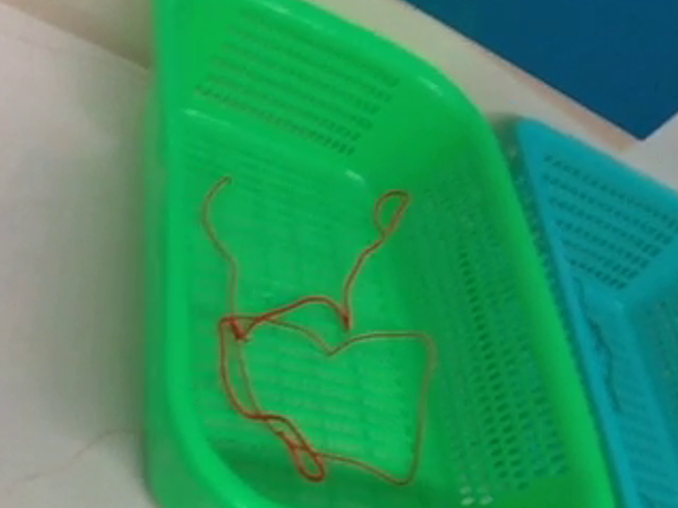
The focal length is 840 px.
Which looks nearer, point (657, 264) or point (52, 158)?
point (52, 158)

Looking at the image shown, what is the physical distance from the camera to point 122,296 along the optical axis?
1.501 feet

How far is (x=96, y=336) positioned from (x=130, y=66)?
0.23 meters

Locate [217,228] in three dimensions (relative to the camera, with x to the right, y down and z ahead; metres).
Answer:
(-0.077, -0.016, 0.528)

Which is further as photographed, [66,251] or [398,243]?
[398,243]

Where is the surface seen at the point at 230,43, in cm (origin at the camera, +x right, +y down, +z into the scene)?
(-7.2, -13.6, 55.6)

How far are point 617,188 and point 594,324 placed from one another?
0.376 feet

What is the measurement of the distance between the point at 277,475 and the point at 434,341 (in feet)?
0.54

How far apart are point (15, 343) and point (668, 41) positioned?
48.8 cm

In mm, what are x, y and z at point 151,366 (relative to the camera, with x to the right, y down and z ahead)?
(-82, 49, 359)

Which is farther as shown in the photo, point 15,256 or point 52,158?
point 52,158

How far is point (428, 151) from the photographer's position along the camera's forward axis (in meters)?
0.62

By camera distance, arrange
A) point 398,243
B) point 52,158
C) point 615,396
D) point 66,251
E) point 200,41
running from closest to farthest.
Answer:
point 66,251 → point 52,158 → point 200,41 → point 398,243 → point 615,396

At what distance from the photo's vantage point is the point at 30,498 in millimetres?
357

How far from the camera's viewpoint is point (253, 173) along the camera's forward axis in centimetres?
58.4

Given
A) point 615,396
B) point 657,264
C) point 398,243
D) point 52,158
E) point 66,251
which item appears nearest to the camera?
point 66,251

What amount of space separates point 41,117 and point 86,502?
0.804 ft

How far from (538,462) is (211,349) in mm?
194

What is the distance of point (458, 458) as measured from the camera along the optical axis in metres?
0.51

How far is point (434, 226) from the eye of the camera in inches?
23.67

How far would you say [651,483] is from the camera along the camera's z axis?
0.65 meters

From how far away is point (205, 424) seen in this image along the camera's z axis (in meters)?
0.43

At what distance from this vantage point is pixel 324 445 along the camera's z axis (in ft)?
1.56
